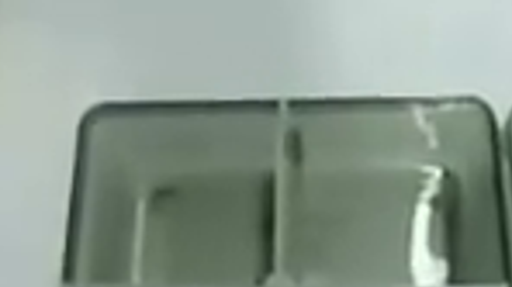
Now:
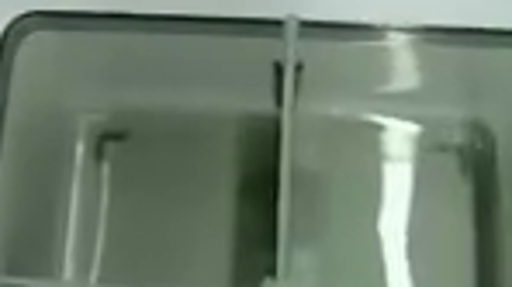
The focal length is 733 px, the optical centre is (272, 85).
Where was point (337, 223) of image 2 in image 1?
[335, 249]
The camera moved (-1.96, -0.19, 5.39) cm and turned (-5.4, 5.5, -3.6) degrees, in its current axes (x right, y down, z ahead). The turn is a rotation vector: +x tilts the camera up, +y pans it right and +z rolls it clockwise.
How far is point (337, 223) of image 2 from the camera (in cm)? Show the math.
Same point in image 1: (335, 249)
Lens distortion: small
Without the rotation = (335, 249) rotated by (5.4, -5.5, 3.6) degrees = (256, 179)
Parallax in x = 256 − 337 = -81 px
Pixels from centre = 256 − 272 = -16 px
Depth = (focal length × move right − pixels from centre × move ahead) / parallax = (733 × (-1.96) − (-16) × 5.39) / (-81) = (-1436.68 − (-86.24)) / (-81) = -1350.44 / (-81) = 16.7 cm
